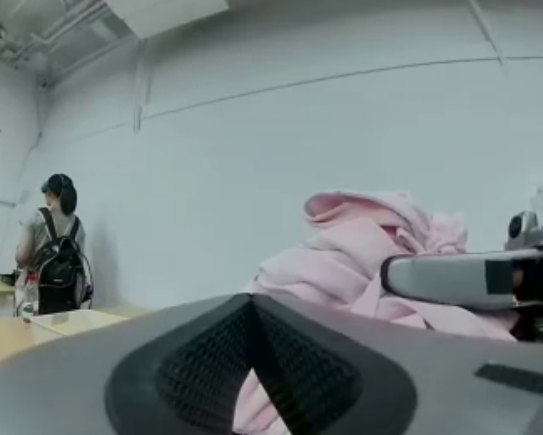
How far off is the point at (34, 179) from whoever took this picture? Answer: 2.16 m
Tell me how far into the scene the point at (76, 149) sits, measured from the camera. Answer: 2.00 m
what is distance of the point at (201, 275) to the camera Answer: 1.52 m
